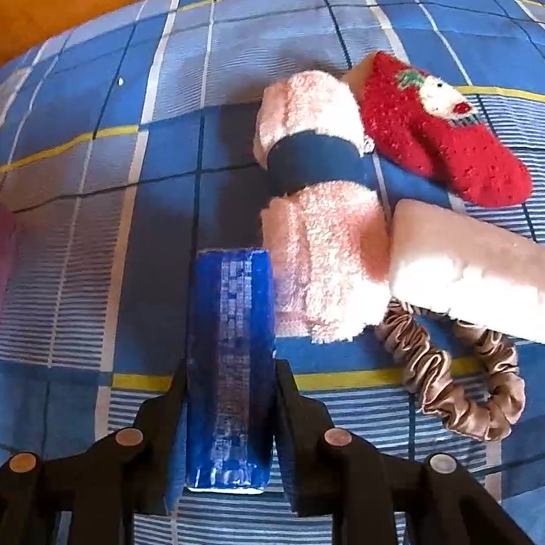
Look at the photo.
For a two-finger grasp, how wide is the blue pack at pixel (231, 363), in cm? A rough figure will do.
Probably around 3 cm.
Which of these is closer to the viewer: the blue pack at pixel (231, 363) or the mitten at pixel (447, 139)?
The closer one is the blue pack.
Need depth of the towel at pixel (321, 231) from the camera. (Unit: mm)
119 mm from the camera.
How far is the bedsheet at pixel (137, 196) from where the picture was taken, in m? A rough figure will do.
That's 0.19 m.
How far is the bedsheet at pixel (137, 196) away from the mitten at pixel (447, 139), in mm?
~164 mm
